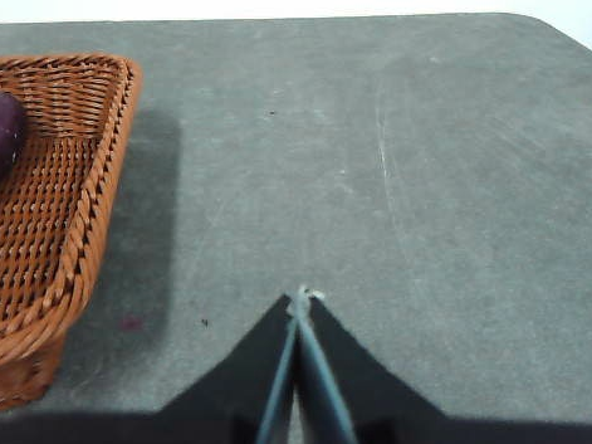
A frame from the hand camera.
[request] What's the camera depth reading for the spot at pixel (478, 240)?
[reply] 348 millimeters
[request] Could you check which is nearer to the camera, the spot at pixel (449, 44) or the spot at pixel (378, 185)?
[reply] The spot at pixel (378, 185)
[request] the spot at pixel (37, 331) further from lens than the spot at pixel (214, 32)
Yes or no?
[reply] No
